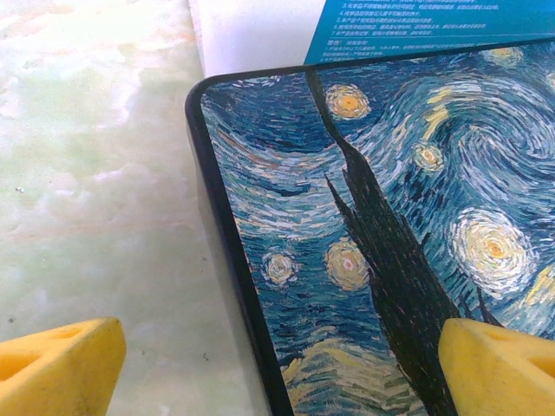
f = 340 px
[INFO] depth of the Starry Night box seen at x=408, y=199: 4.6 inches
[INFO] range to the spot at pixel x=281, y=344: 3.6 inches
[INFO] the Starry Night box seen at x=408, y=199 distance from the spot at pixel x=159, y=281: 5.0 inches
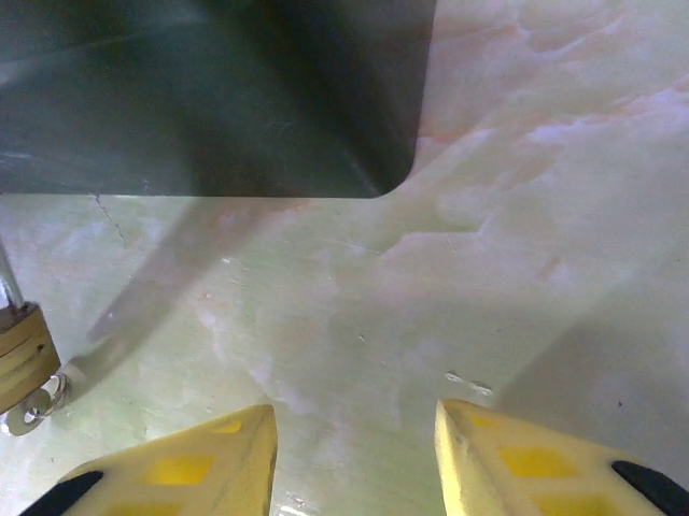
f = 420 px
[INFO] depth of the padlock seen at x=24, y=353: 5.0 inches
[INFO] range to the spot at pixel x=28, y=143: 4.6 inches
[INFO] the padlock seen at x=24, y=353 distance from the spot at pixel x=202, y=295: 2.2 inches
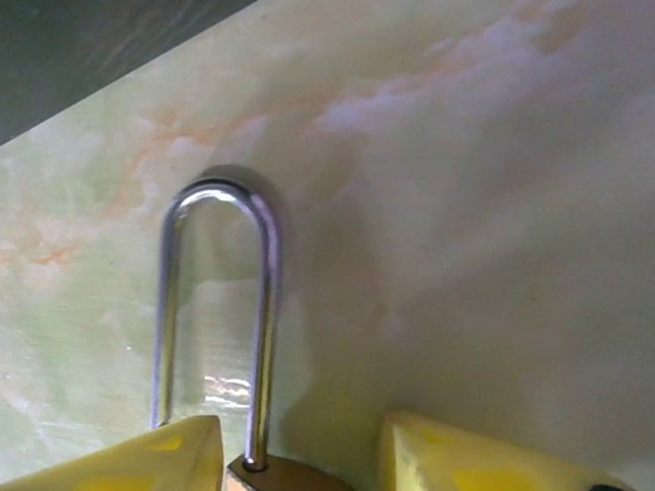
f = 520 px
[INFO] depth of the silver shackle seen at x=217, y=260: 3.9 inches
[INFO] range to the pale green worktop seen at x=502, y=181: 3.2 inches
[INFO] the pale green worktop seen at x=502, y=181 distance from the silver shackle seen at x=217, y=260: 2.1 inches
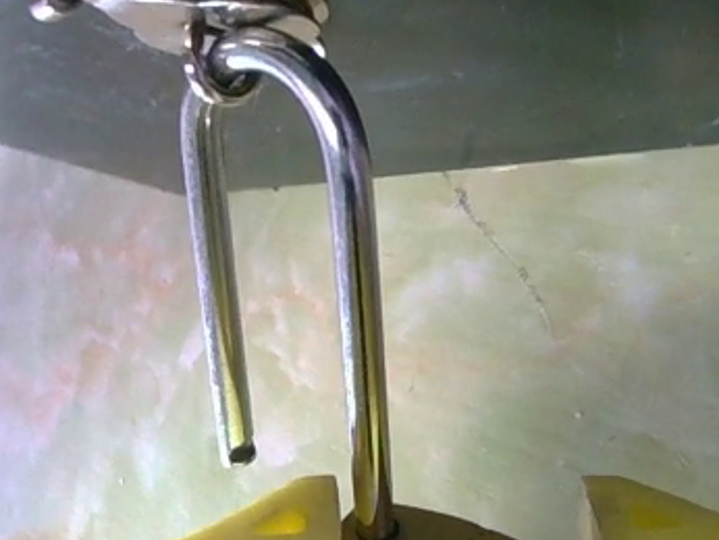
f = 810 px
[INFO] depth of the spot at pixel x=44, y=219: 10.7 inches
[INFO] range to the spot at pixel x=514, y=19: 3.1 inches
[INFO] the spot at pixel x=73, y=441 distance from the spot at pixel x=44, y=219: 3.3 inches
